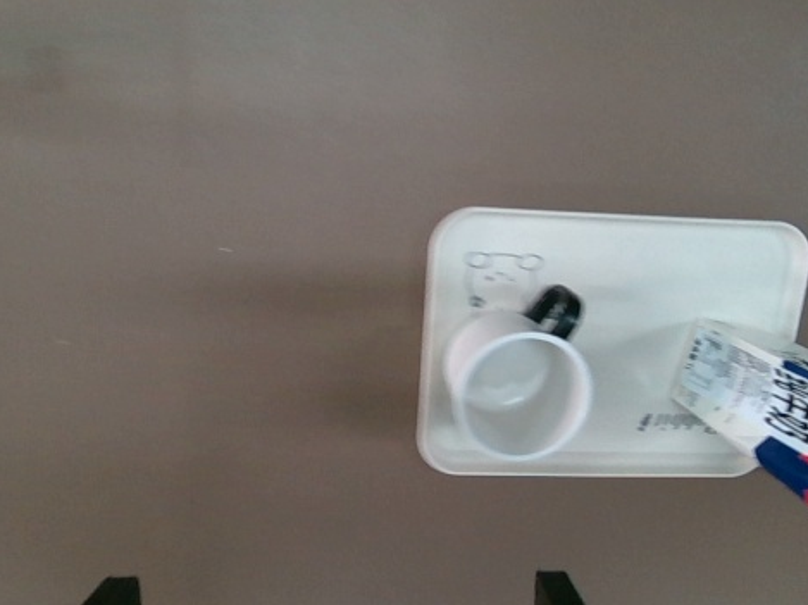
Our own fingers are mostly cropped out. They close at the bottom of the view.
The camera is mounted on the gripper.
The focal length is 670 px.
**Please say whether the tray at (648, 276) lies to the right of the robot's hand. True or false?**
true

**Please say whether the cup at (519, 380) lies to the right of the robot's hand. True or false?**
true

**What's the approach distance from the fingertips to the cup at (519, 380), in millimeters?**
382mm

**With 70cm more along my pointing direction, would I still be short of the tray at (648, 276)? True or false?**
false

